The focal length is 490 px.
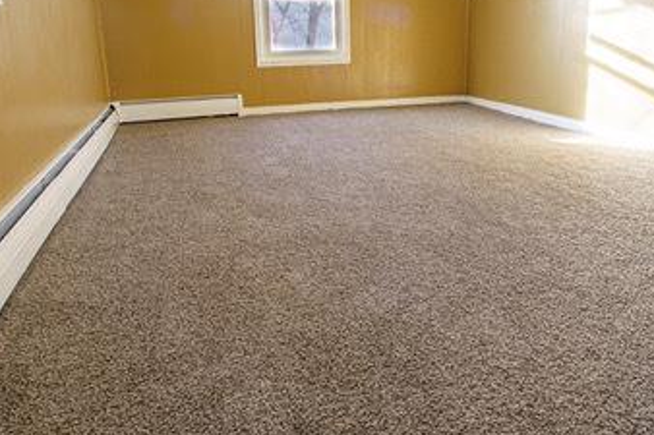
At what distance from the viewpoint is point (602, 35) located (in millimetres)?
3615

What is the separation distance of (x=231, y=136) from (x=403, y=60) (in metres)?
2.35

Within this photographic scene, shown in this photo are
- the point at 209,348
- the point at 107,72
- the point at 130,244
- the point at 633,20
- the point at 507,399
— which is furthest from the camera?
the point at 107,72

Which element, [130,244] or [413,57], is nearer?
[130,244]

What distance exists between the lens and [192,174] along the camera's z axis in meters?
2.94

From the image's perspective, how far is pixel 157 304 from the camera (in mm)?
1568

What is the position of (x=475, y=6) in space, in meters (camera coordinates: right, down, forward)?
(1.69, -2.42, 5.17)

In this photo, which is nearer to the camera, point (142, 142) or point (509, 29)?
point (142, 142)

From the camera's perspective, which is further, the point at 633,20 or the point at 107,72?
the point at 107,72

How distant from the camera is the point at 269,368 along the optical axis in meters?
1.26

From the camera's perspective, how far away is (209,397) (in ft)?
3.85

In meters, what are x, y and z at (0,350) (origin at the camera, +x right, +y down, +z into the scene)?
(-0.84, 0.33, 1.38)

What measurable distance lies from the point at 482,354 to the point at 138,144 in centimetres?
328

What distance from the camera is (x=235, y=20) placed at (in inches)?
182

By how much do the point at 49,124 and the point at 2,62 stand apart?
2.10ft

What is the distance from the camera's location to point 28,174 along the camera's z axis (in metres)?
2.15

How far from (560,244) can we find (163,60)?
402 centimetres

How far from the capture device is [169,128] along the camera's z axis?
14.4 feet

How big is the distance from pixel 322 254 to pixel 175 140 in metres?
2.49

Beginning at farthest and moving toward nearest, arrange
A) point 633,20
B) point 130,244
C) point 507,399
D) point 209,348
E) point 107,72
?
point 107,72 > point 633,20 > point 130,244 > point 209,348 > point 507,399

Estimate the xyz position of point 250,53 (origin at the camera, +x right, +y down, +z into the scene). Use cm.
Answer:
(-76, -168, 477)

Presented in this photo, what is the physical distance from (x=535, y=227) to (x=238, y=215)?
131 cm

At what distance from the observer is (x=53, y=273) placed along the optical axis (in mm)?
1790
